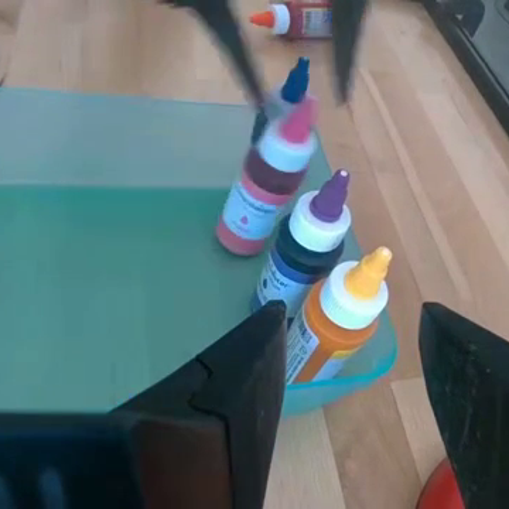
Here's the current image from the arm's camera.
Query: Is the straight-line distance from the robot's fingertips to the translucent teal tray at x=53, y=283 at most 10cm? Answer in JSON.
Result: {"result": false}
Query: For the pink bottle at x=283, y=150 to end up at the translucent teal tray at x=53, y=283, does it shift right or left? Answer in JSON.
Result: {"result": "left"}
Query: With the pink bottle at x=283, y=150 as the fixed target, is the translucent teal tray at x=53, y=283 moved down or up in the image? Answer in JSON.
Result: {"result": "up"}
